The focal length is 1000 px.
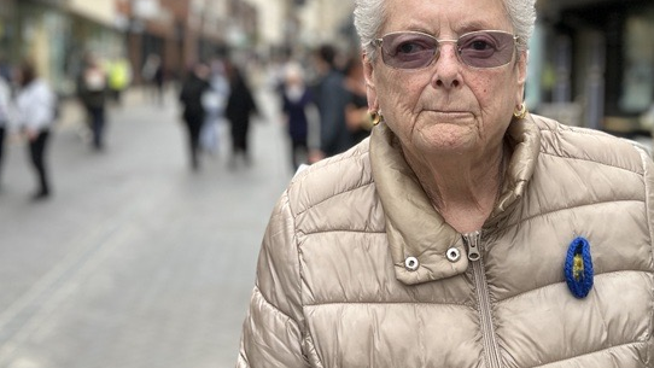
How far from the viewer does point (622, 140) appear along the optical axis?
1.79m

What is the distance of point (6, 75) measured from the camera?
24.3 meters

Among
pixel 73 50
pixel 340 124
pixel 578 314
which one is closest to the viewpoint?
pixel 578 314

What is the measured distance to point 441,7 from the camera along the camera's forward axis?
162 cm

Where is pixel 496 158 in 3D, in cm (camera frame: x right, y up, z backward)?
(31, 5, -178)

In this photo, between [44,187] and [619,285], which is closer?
[619,285]

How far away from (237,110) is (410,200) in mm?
14905

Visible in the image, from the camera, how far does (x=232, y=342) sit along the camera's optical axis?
616 cm

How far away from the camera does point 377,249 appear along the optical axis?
1.68 m

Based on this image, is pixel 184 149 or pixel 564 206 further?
pixel 184 149

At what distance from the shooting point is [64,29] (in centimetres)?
3658

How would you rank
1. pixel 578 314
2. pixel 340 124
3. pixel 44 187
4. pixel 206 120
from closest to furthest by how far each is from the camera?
pixel 578 314 < pixel 340 124 < pixel 44 187 < pixel 206 120

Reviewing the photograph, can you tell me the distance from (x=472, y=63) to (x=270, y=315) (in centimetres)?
55

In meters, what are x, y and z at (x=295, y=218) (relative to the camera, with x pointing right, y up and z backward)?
(-0.06, -0.06, -1.75)

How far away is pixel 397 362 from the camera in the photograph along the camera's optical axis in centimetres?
163

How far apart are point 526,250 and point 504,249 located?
0.12 feet

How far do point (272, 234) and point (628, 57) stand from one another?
614 inches

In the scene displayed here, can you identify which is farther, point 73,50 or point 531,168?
point 73,50

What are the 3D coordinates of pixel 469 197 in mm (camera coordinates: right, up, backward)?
(257, -24, -1776)

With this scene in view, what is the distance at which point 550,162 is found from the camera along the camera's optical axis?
1744mm

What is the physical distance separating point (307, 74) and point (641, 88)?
93.1 ft

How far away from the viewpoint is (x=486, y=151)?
1742mm

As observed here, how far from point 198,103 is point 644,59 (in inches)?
284
